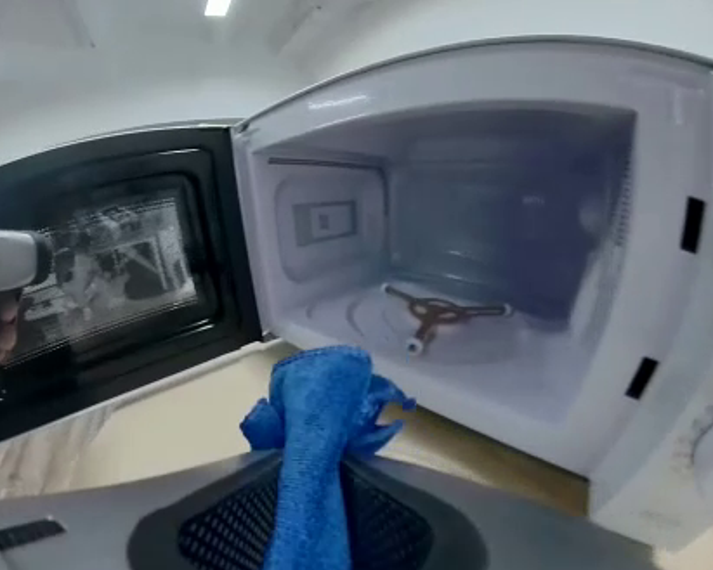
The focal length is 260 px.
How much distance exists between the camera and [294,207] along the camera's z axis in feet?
1.05

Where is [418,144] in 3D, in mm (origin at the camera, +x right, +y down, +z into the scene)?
(91, -198, 358)

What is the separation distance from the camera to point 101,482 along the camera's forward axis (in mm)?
107

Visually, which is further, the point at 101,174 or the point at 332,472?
the point at 101,174

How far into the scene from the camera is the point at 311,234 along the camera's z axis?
35.2 cm

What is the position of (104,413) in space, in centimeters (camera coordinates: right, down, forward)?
(-25.4, 12.5, 17.2)

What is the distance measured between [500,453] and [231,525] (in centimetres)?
19.1

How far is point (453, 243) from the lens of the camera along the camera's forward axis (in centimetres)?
40.7

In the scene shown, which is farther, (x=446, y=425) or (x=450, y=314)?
(x=450, y=314)

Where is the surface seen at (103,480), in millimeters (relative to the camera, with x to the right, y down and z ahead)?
(-192, 148, 109)

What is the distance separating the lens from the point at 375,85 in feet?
0.49

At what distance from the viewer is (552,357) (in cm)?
21.7

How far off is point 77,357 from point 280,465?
0.24 metres

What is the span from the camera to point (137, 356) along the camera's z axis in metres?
0.20

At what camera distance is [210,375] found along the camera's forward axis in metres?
0.25

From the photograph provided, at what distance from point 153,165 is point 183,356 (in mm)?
188

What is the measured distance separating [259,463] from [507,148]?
16.20 inches

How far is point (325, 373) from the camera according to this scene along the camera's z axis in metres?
0.10

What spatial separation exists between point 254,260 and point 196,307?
0.261 ft

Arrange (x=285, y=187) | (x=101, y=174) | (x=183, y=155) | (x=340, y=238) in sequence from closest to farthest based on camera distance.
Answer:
(x=101, y=174), (x=183, y=155), (x=285, y=187), (x=340, y=238)

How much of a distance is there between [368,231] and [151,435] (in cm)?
40.6

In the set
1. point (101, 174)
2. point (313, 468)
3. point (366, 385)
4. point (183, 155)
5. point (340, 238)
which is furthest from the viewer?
point (340, 238)

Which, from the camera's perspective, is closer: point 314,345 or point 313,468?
point 313,468
